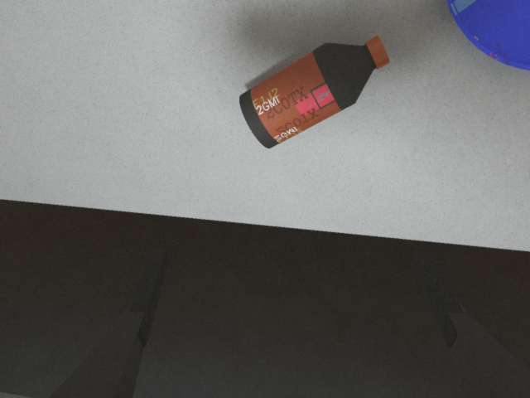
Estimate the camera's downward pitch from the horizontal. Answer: 62°
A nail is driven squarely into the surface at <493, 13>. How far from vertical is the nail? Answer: 18°
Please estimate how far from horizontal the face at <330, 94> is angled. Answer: 16°
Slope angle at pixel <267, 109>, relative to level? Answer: 15°
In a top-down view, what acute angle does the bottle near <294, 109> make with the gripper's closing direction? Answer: 32°
